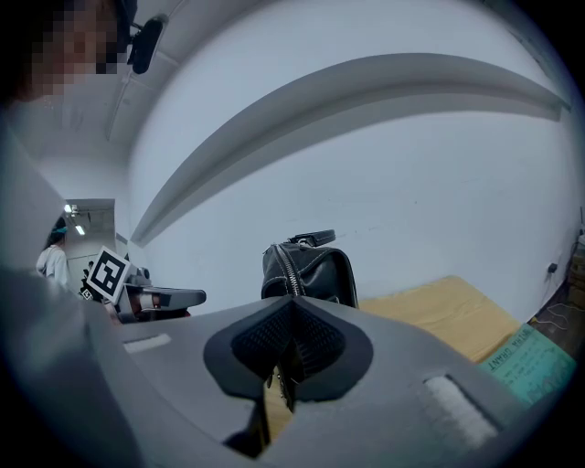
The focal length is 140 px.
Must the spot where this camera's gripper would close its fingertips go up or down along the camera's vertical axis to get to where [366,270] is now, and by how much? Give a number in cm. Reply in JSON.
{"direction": "down", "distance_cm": 8.0}

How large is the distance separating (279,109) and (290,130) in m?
0.091

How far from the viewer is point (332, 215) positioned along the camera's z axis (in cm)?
45.5

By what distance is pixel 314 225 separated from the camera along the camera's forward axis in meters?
0.480

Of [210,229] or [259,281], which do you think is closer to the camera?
[259,281]

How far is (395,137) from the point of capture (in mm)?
341

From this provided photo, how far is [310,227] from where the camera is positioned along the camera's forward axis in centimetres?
48.6

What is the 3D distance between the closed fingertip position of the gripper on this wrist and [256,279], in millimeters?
554

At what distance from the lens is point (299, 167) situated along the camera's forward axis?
475mm

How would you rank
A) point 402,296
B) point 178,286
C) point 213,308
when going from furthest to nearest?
point 178,286, point 213,308, point 402,296

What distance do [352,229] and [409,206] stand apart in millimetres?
205

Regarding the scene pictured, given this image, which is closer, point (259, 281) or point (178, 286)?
point (259, 281)

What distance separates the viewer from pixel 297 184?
1.592 feet

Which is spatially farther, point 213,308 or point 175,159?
point 213,308

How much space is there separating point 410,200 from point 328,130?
1.195ft

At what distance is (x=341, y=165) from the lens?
422 millimetres

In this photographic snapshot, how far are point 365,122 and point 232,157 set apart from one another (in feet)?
1.879

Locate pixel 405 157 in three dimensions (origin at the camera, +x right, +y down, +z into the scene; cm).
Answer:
(36.0, -23.7, 34.1)

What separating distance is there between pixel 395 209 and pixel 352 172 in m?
0.184

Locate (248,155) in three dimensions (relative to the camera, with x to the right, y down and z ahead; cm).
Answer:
(-19.8, -33.2, 54.7)

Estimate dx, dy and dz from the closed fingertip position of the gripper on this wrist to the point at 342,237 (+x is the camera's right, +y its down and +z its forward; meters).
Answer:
(0.172, -0.033, 0.344)

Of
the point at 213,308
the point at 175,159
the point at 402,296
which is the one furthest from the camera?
the point at 213,308

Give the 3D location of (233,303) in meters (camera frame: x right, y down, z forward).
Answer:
(-0.342, 0.417, 0.703)

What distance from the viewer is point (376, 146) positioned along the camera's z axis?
0.371 m

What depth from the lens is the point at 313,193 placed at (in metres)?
0.468

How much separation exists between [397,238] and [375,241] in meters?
0.074

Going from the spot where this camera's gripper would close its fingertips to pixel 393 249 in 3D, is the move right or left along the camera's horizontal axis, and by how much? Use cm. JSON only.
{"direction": "right", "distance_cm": 33.4}
